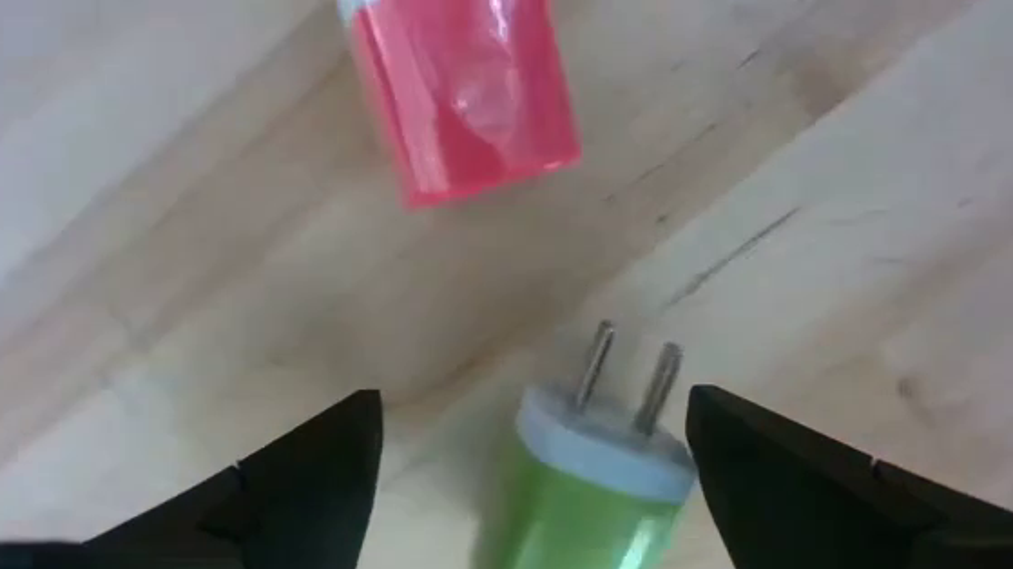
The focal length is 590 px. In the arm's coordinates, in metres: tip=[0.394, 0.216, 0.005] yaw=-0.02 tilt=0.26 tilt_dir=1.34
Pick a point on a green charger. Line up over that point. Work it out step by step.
Green charger: at (586, 515)
Going straight down, the gripper lands at: (550, 418)
Error right in the picture ~ 0.004 m
Error up in the picture ~ -0.012 m
Picture right, in the arm's axes = (cos(yaw), sin(yaw)) = (cos(-0.02), sin(-0.02)) = (1.000, -0.020)
Picture up, in the arm's axes = (-sin(yaw), cos(yaw)) = (0.020, 1.000)
Move = error right * picture right + error up * picture up = 0.004 * (1.000, -0.020) + (-0.012) * (0.020, 1.000) = (0.004, -0.012) m
Goal = tip + move = (0.394, 0.216) + (0.004, -0.012) = (0.398, 0.204) m
Distance to move = sqrt(0.004**2 + (-0.012)**2) = 0.013 m
Lined up before moving (within 0.02 m)? 0.013 < 0.02, so yes
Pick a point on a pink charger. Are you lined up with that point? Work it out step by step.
Pink charger: at (459, 98)
Going straight down, the gripper lands at: (550, 418)
Error right in the picture ~ -0.016 m
Error up in the picture ~ 0.052 m
Picture right, in the arm's axes = (cos(yaw), sin(yaw)) = (cos(-0.02), sin(-0.02)) = (1.000, -0.020)
Picture up, in the arm's axes = (-sin(yaw), cos(yaw)) = (0.020, 1.000)
Move = error right * picture right + error up * picture up = -0.016 * (1.000, -0.020) + 0.052 * (0.020, 1.000) = (-0.015, 0.052) m
Goal = tip + move = (0.394, 0.216) + (-0.015, 0.052) = (0.379, 0.268) m
Distance to move = sqrt((-0.015)**2 + 0.052**2) = 0.054 m
Lined up (within 0.02 m)? 0.054 >= 0.02, so no
